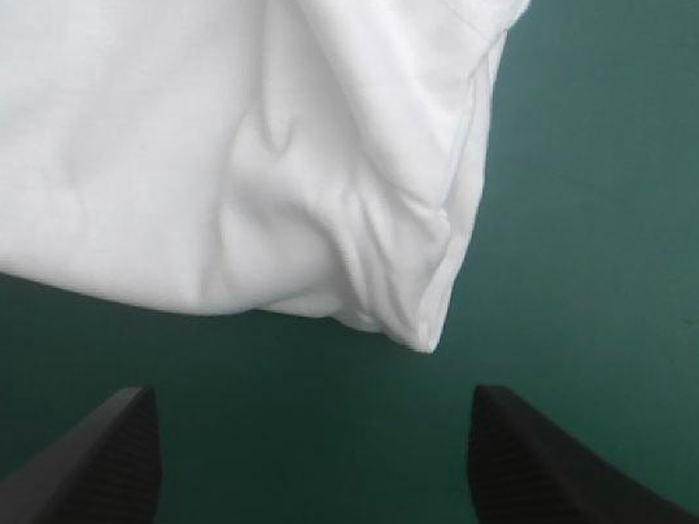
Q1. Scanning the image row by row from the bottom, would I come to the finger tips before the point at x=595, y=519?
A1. No.

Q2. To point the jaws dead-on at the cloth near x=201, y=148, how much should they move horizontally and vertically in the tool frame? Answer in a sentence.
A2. To line the gripper up with the cloth near x=201, y=148 in its own frame, it should move 3.2cm to the left and 3.8cm up.

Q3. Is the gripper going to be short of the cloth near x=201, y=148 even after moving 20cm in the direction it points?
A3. no

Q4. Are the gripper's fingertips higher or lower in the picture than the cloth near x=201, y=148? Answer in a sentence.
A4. In the picture, the gripper's fingertips appear lower than the cloth near x=201, y=148.

